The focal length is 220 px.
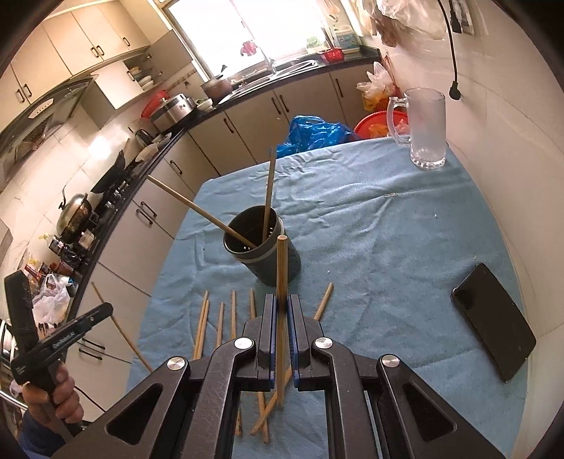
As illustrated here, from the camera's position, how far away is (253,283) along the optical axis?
0.352 metres

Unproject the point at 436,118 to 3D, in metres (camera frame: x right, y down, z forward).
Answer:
(0.275, -0.217, 0.252)

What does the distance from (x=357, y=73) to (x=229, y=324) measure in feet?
4.553

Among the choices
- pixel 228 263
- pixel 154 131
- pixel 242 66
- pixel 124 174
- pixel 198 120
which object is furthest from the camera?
pixel 154 131

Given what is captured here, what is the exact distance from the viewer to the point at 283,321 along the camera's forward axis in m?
0.119

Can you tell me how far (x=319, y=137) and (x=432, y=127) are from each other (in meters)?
0.436

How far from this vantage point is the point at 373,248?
30.1cm

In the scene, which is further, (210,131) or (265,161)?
(265,161)

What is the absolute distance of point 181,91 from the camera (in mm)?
1507

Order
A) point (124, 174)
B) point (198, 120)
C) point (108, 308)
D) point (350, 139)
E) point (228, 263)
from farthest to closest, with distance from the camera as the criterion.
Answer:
point (198, 120), point (124, 174), point (350, 139), point (228, 263), point (108, 308)

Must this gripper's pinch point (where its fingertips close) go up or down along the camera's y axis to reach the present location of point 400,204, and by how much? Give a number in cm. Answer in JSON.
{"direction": "up", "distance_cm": 10.3}

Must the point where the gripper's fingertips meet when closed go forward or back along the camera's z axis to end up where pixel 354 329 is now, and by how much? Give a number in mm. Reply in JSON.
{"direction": "forward", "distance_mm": 119}

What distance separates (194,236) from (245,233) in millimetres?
246

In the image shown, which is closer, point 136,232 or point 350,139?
point 350,139

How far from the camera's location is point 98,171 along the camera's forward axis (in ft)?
3.713

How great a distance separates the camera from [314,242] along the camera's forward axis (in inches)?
13.83

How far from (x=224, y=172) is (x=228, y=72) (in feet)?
3.076

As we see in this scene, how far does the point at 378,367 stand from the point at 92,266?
1.091 m

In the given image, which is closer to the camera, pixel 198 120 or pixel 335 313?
pixel 335 313

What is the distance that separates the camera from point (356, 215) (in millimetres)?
347

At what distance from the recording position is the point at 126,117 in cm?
131.8

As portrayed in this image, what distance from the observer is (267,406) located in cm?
21.9

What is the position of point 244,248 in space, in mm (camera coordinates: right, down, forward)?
(-49, 7, 308)

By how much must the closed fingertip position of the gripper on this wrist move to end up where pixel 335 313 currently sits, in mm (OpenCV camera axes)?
(76, 56, 142)

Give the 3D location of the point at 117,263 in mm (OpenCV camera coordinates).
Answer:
(-784, 97, 840)

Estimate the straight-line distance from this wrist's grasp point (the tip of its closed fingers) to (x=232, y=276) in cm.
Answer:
26.4
